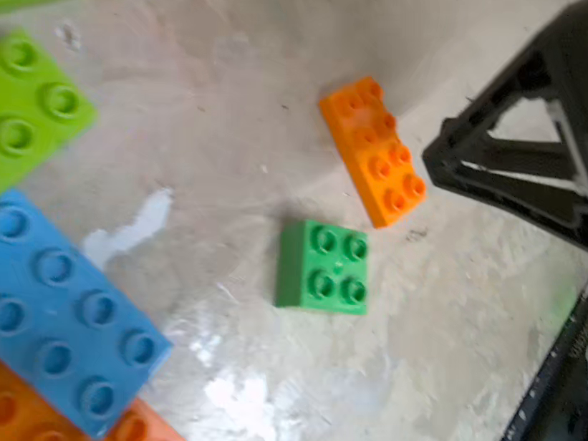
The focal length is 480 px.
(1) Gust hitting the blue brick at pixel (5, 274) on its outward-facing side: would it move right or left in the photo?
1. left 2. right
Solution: 2
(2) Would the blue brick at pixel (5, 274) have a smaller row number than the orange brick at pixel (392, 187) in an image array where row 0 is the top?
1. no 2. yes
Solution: 1
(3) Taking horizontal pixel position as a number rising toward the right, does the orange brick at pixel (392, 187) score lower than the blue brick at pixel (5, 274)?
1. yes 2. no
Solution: 2
